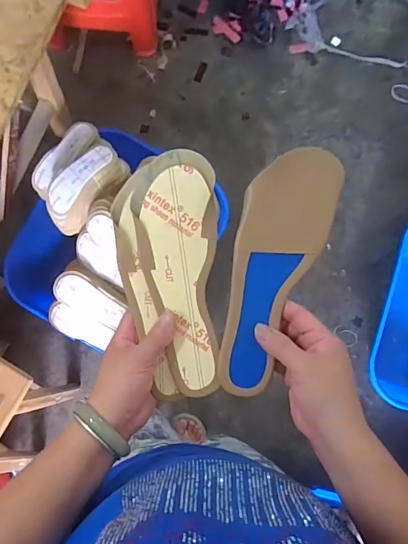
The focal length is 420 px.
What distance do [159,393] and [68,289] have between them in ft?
2.538

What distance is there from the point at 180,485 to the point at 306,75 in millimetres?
1633

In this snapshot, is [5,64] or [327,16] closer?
[5,64]

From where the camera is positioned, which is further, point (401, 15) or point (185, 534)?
point (401, 15)

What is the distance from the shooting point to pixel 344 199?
5.031ft

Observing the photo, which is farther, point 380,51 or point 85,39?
point 380,51

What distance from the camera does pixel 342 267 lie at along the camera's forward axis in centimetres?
150.7

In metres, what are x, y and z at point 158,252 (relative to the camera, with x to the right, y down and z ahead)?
(-0.046, -0.016, 0.406)

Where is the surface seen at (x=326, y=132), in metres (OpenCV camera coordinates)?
(0.413, -0.466, 1.622)

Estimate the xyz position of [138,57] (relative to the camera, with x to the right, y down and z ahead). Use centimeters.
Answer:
(-24.2, -73.2, 157.9)

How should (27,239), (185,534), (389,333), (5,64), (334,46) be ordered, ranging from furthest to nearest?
(334,46) → (389,333) → (27,239) → (5,64) → (185,534)

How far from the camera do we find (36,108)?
131.9cm

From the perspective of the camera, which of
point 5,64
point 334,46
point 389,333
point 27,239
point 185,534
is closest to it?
point 185,534

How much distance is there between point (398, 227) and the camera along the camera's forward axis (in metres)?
1.541

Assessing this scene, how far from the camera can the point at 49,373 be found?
130.8 cm

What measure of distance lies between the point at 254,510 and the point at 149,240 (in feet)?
0.819

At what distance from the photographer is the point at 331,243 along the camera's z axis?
59.24 inches

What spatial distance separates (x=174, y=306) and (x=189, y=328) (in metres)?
0.026

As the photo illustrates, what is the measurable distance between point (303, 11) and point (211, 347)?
1662 mm

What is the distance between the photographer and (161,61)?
1.618 m

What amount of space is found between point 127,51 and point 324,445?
1558mm

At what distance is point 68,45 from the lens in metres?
1.569

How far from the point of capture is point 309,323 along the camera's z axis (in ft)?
1.294
